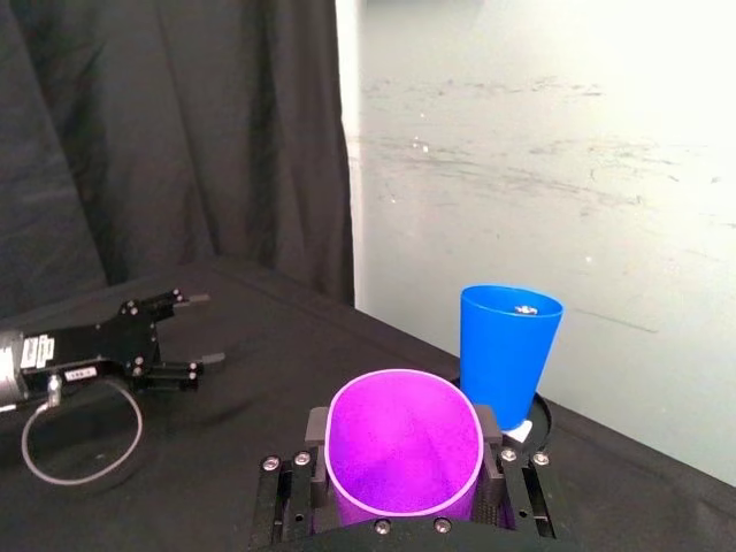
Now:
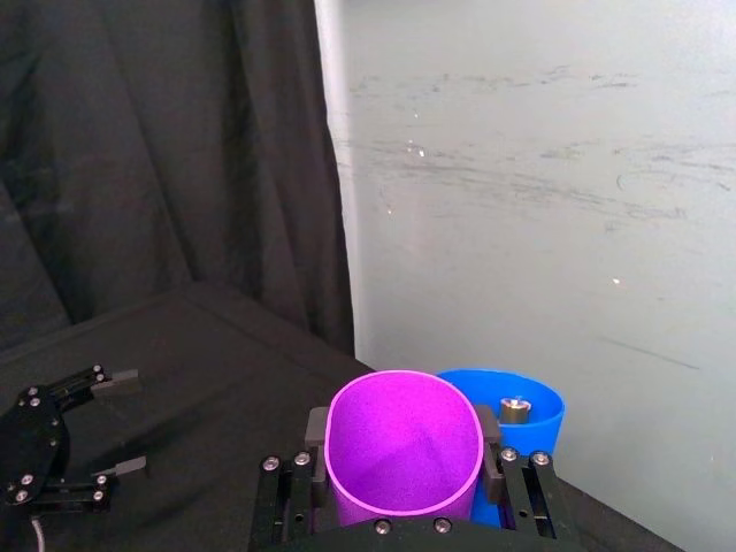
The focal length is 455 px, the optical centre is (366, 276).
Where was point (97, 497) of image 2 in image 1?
[191, 377]
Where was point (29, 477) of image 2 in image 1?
[140, 359]
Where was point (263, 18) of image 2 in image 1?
[292, 24]
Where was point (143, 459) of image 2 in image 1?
[222, 354]
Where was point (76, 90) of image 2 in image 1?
[130, 77]
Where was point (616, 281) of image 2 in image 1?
[589, 258]
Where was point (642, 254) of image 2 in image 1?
[610, 235]
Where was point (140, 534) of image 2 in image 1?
[204, 430]
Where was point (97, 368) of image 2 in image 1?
[176, 292]
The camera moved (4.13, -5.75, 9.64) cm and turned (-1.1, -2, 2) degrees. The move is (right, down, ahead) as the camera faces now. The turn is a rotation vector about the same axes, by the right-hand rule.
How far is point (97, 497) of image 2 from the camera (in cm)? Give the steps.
Same point in image 1: (191, 377)
Lens distortion: small
Corrected for the turn = (191, 377) rotated by (1.1, 2, -2) degrees = (213, 372)
Shift in y = 372 − 497 = -125 px
Pixels from centre = 372 − 276 = 96 px
Depth = (focal length × move down − pixels from centre × move ahead) ÷ shift = (455 × (-5.75) − 96 × 9.64) ÷ (-125) = (-2616.25 − 925.44) ÷ (-125) = -3541.69 ÷ (-125) = 28.3 cm
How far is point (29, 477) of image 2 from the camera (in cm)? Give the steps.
Same point in image 1: (140, 359)
Lens distortion: small
Corrected for the turn = (140, 359) rotated by (1.1, 2, -2) degrees = (163, 356)
Shift in x = 163 − 29 = 134 px
Pixels from centre = 163 − 366 = -203 px
Depth = (focal length × move right − pixels from centre × move ahead) ÷ shift = (455 × 4.13 − (-203) × 9.64) ÷ 134 = (1879.15 − (-1956.92)) ÷ 134 = 3836.07 ÷ 134 = 28.6 cm
